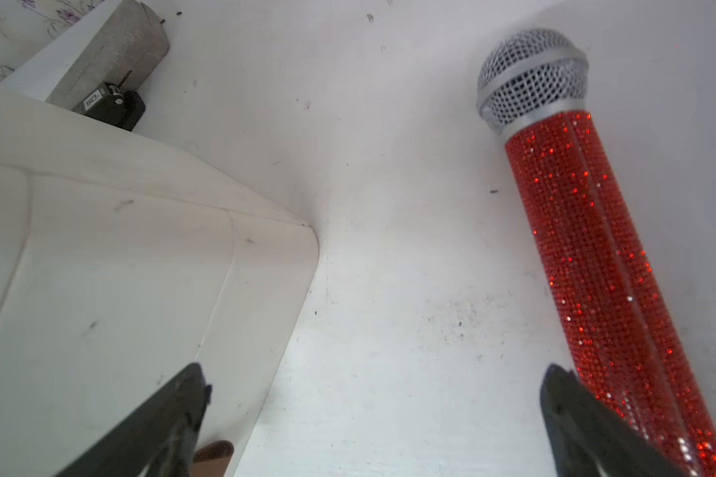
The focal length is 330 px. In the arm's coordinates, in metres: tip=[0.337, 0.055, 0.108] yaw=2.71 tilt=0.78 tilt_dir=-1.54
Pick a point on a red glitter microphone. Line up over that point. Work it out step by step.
Red glitter microphone: pixel (632, 366)
Where the gripper would land: (445, 331)
Offset right in the image: about 0.078 m
Offset up in the image: about -0.003 m
Image right, in the arm's axes = (cos(yaw), sin(yaw)) = (cos(2.71), sin(2.71)) = (-0.908, 0.418)
Image up, in the arm's axes = (-sin(yaw), cos(yaw)) = (-0.418, -0.908)
Move = offset right * image right + offset up * image up = 0.078 * (-0.908, 0.418) + (-0.003) * (-0.418, -0.908) = (-0.070, 0.035) m
Goal = tip + move = (0.337, 0.055) + (-0.070, 0.035) = (0.267, 0.090) m
Distance to move = sqrt((-0.070)^2 + 0.035^2) = 0.078 m
Lined up before moving (within 0.02 m)? 0.078 >= 0.02, so no
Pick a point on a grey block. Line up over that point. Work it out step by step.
Grey block: pixel (126, 48)
Where the gripper would land: (445, 331)
Offset right in the image: about -0.299 m
Offset up in the image: about 0.232 m
Image right, in the arm's axes = (cos(yaw), sin(yaw)) = (cos(2.71), sin(2.71)) = (-0.908, 0.418)
Image up, in the arm's axes = (-sin(yaw), cos(yaw)) = (-0.418, -0.908)
Move = offset right * image right + offset up * image up = -0.299 * (-0.908, 0.418) + 0.232 * (-0.418, -0.908) = (0.175, -0.336) m
Goal = tip + move = (0.337, 0.055) + (0.175, -0.336) = (0.512, -0.281) m
Distance to move = sqrt(0.175^2 + (-0.336)^2) = 0.379 m
Lined up before moving (within 0.02 m)? 0.379 >= 0.02, so no
